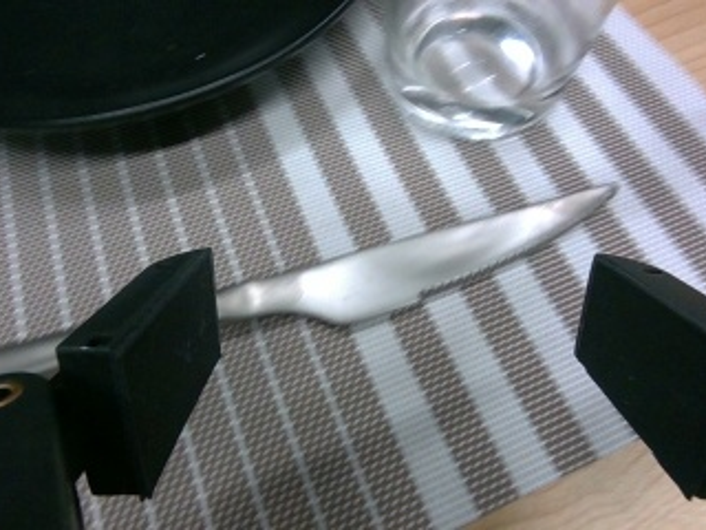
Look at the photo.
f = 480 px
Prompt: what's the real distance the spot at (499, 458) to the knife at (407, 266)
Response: about 2.2 inches

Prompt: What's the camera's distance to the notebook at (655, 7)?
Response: can't see any notebook

